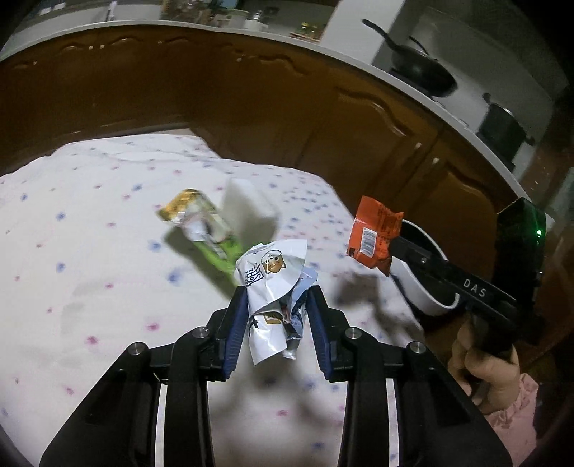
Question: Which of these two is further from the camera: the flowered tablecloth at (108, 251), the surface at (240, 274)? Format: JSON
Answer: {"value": "flowered tablecloth at (108, 251)"}

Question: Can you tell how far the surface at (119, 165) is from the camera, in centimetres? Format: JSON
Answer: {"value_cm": 25.1}

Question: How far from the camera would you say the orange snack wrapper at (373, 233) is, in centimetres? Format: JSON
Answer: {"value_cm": 20.1}

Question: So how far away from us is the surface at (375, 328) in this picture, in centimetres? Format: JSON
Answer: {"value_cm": 23.1}

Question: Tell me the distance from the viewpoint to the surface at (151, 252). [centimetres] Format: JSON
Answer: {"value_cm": 19.7}

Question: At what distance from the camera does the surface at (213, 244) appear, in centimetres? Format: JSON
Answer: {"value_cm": 19.1}

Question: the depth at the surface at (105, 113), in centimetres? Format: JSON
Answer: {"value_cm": 85.1}

